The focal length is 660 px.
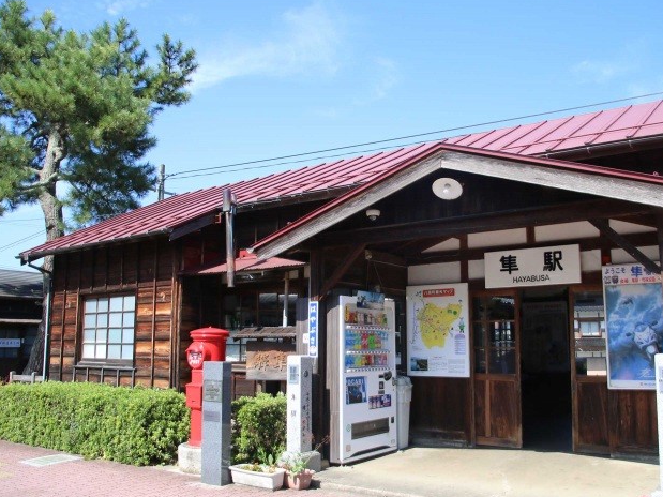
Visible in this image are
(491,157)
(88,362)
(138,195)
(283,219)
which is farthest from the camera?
(138,195)

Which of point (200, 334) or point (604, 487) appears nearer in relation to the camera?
point (604, 487)

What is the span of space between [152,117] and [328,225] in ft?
50.2

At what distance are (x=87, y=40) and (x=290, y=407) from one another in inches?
721

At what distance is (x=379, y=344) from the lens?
30.9 feet

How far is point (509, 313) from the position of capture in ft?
31.7

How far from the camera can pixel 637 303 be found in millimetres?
8300

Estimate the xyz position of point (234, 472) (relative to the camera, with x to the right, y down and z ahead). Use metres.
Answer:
(-1.18, 2.74, 8.19)

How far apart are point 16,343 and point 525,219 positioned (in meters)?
20.1

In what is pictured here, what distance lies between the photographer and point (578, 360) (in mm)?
8919

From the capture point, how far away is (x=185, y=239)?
12.2 meters

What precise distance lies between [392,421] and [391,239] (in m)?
2.86

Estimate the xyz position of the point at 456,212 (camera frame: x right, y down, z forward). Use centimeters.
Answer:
(152, -44, 793)

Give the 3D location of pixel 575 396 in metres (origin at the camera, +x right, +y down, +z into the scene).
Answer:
(3.31, 2.01, 8.80)

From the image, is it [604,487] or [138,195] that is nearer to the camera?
[604,487]

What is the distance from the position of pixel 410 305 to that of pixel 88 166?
13.4 meters

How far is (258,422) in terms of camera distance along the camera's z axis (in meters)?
8.64

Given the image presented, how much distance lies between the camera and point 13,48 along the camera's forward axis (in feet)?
68.9

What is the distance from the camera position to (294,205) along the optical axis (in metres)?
11.5

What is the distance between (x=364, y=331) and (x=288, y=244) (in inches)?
65.2

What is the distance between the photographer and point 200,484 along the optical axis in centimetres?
816

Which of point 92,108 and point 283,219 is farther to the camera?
point 92,108

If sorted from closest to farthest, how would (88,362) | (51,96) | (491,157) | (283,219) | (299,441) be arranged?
(491,157) < (299,441) < (283,219) < (88,362) < (51,96)
